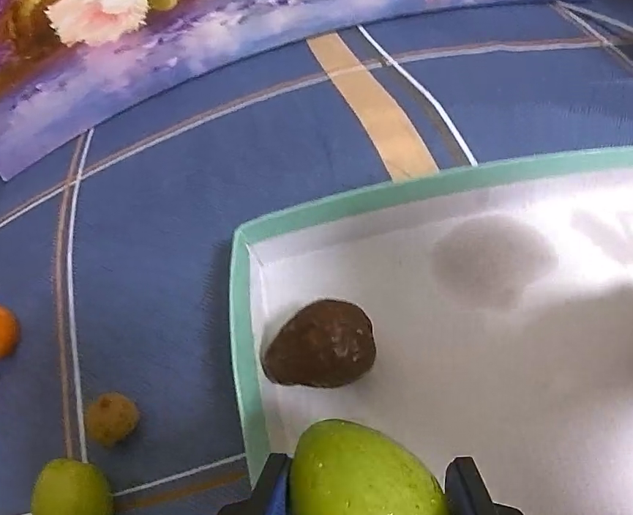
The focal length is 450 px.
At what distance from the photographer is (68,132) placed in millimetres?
335

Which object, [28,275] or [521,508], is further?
[28,275]

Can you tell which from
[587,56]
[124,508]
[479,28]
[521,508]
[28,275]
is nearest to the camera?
[521,508]

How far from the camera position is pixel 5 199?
320mm

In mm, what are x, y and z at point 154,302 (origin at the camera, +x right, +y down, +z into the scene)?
(-84, 21, 220)

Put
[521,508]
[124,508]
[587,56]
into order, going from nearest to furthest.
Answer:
[521,508]
[124,508]
[587,56]

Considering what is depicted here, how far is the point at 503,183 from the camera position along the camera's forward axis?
0.202 meters

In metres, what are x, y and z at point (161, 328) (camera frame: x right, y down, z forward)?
(-0.077, 0.032, 0.211)

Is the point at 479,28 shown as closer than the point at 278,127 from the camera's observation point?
No

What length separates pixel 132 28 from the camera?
299 mm

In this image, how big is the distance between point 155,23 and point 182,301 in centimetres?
23.2

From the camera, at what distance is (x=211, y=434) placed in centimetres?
17.8

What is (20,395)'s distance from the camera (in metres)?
0.210

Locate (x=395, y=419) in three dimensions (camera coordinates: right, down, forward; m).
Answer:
(0.031, 0.063, 0.166)

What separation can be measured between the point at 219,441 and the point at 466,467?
4.63 inches

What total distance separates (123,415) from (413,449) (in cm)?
12.5

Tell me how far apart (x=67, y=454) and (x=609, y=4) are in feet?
1.925

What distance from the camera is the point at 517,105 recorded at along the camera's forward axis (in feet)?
0.827

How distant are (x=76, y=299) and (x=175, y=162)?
10.4cm

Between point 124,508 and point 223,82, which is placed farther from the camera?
point 223,82

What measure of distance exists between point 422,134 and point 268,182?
0.089 meters

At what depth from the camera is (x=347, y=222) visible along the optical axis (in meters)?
0.206

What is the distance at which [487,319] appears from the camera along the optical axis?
182 mm
